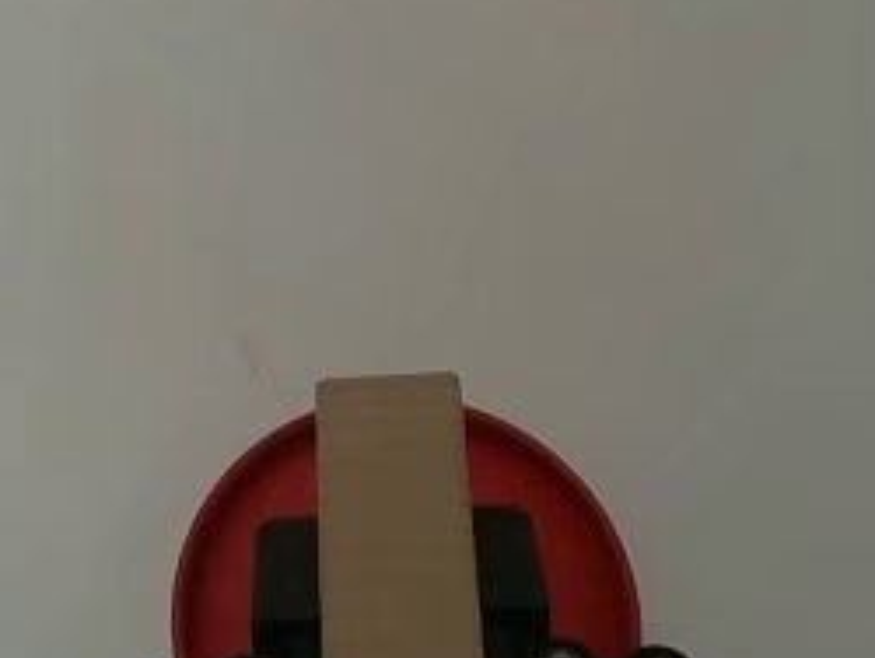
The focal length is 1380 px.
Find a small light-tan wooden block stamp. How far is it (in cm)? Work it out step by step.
Position in the image: (404, 635)
Edge pixels: (319, 595), (473, 587)
Apparent size = sqrt((473 - 319)^2 + (595 - 587)^2) = 154 px
True size: about 1.8 cm
Depth = focal length * true size / apparent size = 1380 * 1.8 / 154 = 16.1 cm
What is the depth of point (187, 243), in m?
0.232
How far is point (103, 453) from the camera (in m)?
0.210
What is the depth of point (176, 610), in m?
0.188
